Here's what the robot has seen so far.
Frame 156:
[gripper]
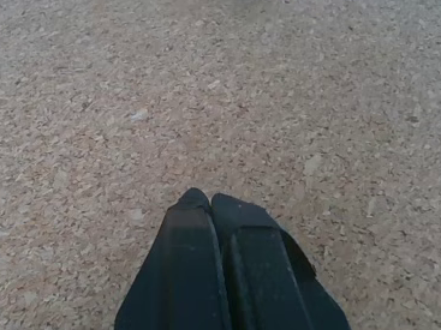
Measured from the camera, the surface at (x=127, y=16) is 0.171 metres away.
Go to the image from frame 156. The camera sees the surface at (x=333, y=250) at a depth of 0.106 metres.
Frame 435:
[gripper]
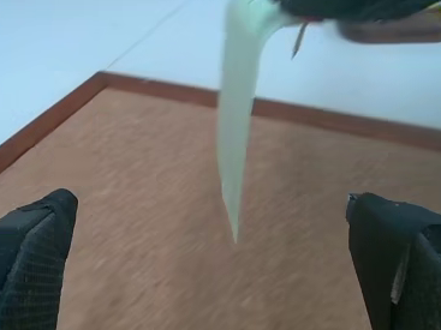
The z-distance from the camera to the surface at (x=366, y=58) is 0.369 metres.
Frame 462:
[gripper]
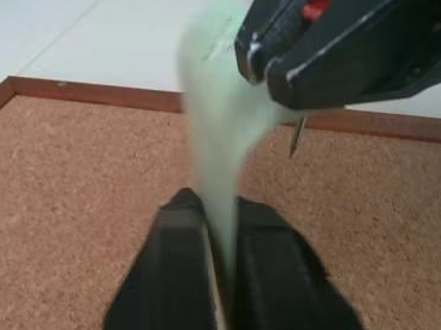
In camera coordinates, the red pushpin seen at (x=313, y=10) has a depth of 0.071 metres.
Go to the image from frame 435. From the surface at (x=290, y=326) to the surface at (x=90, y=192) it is 0.116 metres.
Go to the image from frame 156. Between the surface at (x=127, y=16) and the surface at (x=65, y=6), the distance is 0.026 metres.
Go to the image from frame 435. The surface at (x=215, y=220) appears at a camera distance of 0.215 metres.
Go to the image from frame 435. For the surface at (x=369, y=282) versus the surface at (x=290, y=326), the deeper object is the surface at (x=290, y=326).
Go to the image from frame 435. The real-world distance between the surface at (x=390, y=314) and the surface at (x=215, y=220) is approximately 0.135 metres.
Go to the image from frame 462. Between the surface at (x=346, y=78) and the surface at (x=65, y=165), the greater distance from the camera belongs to the surface at (x=65, y=165).
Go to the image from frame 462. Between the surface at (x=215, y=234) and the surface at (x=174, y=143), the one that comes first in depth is the surface at (x=215, y=234).
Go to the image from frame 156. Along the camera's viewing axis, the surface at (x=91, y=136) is 0.127 metres out.
